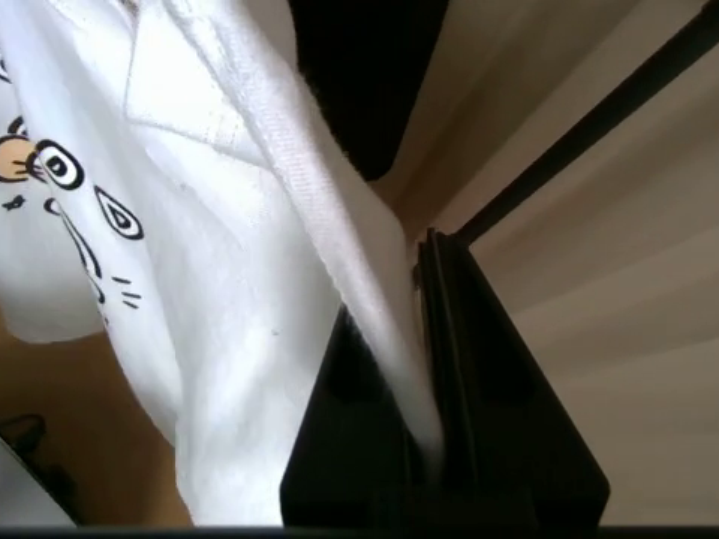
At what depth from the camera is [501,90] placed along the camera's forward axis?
2.126ft

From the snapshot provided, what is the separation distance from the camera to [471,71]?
0.67 meters

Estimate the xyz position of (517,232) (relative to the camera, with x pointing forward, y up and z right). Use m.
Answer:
(0.818, 0.063, 0.270)

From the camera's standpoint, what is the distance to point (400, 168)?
3.151ft

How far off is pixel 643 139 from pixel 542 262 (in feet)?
1.04

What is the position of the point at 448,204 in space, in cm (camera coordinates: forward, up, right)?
(91.7, 12.4, 17.0)

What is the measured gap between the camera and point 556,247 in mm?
775

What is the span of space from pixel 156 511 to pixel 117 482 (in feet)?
0.33

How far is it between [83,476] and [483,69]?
106.9 cm

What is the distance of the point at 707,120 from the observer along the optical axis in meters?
0.47

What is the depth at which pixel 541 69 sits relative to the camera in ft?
1.90

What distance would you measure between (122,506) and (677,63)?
1.17 meters

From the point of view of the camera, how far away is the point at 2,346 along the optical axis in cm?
103.2

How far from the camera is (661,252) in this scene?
2.056 feet

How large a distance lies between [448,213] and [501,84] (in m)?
0.33

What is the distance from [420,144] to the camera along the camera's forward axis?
868 millimetres

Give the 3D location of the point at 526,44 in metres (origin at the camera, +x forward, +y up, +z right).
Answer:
(0.573, 0.272, 0.201)

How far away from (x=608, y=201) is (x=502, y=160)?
0.557 feet
